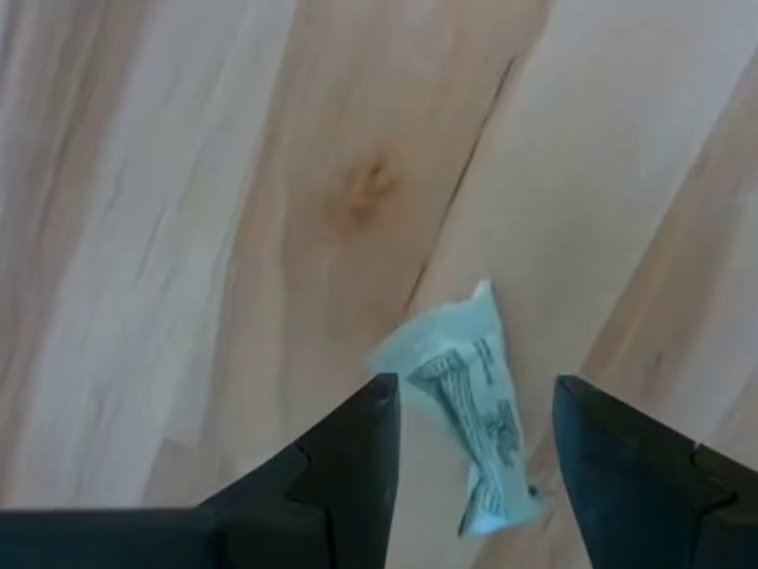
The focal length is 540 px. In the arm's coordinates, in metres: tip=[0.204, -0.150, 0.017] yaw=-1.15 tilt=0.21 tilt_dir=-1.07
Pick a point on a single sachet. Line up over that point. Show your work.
Single sachet: pixel (469, 430)
Going straight down, the gripper lands at: (461, 368)
Error right in the image ≈ 0.002 m
Error up in the image ≈ -0.017 m
Image right, in the arm's axes = (cos(yaw), sin(yaw)) = (cos(-1.15), sin(-1.15)) = (0.408, -0.913)
Image up, in the arm's axes = (-sin(yaw), cos(yaw)) = (0.913, 0.408)
Move = error right · image right + error up · image up = 0.002 · (0.408, -0.913) + (-0.017) · (0.913, 0.408) = (-0.015, -0.009) m
New position = tip + move = (0.204, -0.150) + (-0.015, -0.009) = (0.189, -0.159) m
Length of the move = √((-0.015)² + (-0.009)²) = 0.017 m
Lined up before the move (within 0.02 m)? 0.017 < 0.02, so yes
